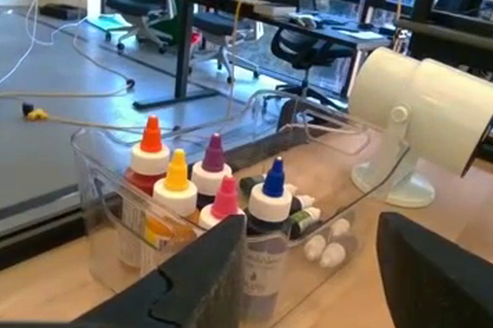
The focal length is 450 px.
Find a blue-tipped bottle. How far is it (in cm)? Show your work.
Position in the image: (269, 195)
Edge pixels: (259, 320), (273, 162)
Apparent size = √((273 - 259)² + (320 - 162)²) = 159 px
Actual size ≈ 10.5 cm
Depth = focal length × actual size / apparent size = 450 × 10.5 / 159 = 29.7 cm
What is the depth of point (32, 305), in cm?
30.7
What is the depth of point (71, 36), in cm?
419.9
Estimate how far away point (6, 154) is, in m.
2.135
